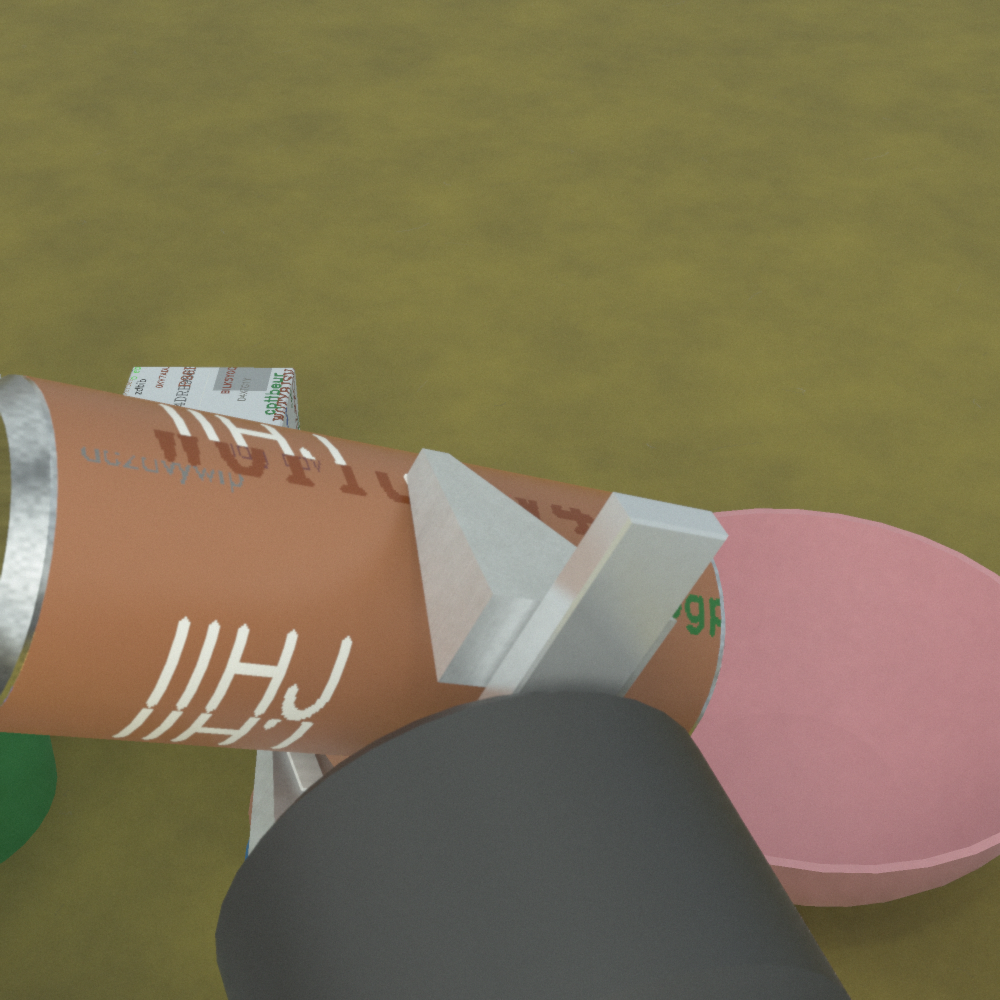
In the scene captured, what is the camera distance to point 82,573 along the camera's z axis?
0.224 metres

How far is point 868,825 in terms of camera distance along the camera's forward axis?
0.534 m

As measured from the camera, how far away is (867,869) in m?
0.449

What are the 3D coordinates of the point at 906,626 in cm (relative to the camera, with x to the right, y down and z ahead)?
(14.4, 4.5, 57.7)

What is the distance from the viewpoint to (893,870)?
0.449 meters

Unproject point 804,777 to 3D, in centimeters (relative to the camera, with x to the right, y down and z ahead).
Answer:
(10.3, 9.4, 55.2)

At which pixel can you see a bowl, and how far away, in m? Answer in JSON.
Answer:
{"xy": [856, 704], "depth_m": 0.578}

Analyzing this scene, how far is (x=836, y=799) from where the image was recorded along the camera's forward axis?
1.782 feet

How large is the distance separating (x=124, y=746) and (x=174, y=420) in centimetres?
34.8

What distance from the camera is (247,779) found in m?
0.556

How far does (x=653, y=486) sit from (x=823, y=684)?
0.473 ft

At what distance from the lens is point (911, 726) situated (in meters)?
0.565

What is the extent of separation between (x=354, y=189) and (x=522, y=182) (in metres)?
0.097

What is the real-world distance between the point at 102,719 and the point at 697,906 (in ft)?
0.310

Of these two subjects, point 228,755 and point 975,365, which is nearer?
point 228,755

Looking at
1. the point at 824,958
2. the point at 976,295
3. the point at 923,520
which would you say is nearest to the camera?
the point at 824,958

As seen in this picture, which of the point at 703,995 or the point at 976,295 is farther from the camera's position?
the point at 976,295

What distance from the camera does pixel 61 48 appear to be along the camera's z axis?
3.688 feet
